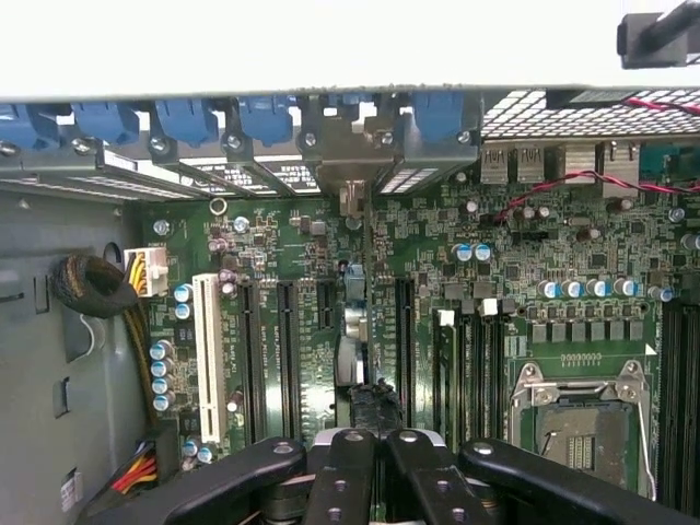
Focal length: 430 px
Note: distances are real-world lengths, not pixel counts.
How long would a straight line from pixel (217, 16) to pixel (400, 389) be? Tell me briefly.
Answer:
The distance of pixel (217, 16) from pixel (400, 389) is about 197 mm.
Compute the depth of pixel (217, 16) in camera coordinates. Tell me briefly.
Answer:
The distance between the lens and pixel (217, 16) is 72 mm.
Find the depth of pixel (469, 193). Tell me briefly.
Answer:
Pixel (469, 193) sits 223 mm from the camera.
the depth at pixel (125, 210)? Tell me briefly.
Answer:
The depth of pixel (125, 210) is 217 mm.
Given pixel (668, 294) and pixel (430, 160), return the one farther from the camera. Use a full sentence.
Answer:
Comparing pixel (430, 160) and pixel (668, 294), the more distant object is pixel (668, 294).
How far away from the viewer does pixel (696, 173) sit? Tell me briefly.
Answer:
In camera coordinates, pixel (696, 173) has a depth of 219 mm.
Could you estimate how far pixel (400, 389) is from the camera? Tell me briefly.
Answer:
The camera sees pixel (400, 389) at a depth of 230 mm.
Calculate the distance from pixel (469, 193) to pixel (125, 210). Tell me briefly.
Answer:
Going straight from pixel (469, 193) to pixel (125, 210) covers 176 mm.
